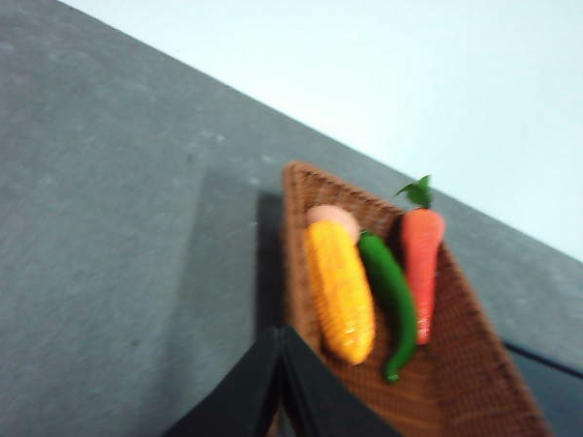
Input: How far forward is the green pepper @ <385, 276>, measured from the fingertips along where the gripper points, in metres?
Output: 0.265 metres
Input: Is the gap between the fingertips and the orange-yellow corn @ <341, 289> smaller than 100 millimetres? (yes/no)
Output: no
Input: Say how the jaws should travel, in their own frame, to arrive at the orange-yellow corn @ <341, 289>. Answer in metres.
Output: right 0.044 metres; down 0.083 metres; forward 0.185 metres
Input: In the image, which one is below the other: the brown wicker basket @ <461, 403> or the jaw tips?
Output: the brown wicker basket @ <461, 403>
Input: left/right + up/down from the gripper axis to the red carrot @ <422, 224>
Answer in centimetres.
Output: right 14.2 centimetres; down 7.7 centimetres
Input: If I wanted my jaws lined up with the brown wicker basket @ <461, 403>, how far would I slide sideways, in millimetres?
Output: right 138 millimetres
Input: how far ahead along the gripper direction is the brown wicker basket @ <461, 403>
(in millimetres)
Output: 168 millimetres
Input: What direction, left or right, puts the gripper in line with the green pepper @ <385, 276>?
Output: right
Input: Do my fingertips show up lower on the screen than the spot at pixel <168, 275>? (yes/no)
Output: yes
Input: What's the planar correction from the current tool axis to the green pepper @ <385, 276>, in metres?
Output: right 0.097 metres; down 0.111 metres
